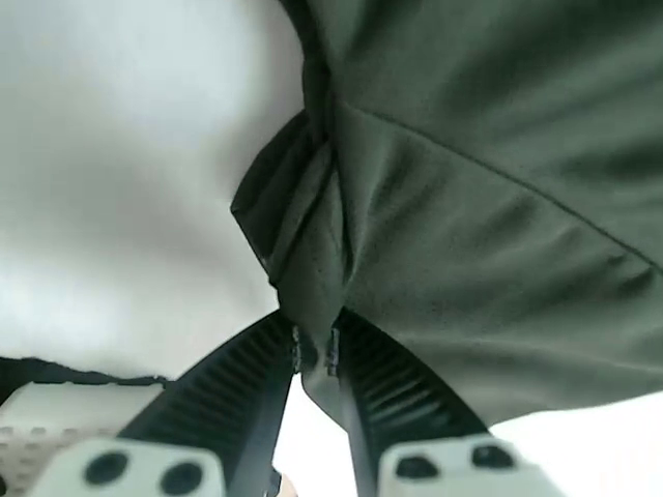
| farther from viewpoint pixel (134, 410) vs pixel (144, 460) | pixel (134, 410) |
| pixel (454, 71) depth estimate | 11.5 cm |
| pixel (37, 223) distance to camera | 13.6 cm |
